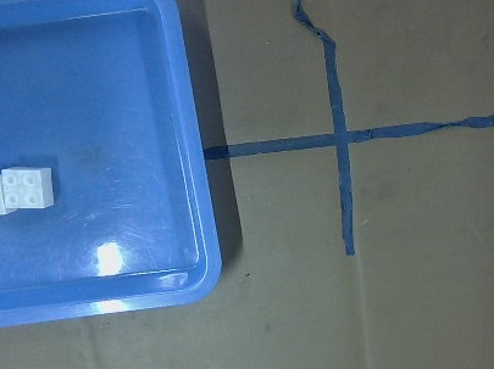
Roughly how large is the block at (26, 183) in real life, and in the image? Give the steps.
Physical size: about 3.4 cm
Edge pixels: (26, 167), (28, 208)
Size in pixels = sqrt((28 - 26)^2 + (208 - 167)^2) = 41 px
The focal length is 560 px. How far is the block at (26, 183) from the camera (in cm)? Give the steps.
Depth = focal length * physical size / size in pixels = 560 * 3.4 / 41 = 46.4 cm
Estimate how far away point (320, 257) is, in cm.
49.4
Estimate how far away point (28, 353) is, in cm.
51.5
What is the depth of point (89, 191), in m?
0.480
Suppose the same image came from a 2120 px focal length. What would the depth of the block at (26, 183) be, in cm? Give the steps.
Depth = focal length * physical size / size in pixels = 2120 * 3.4 / 41 = 175.8 cm
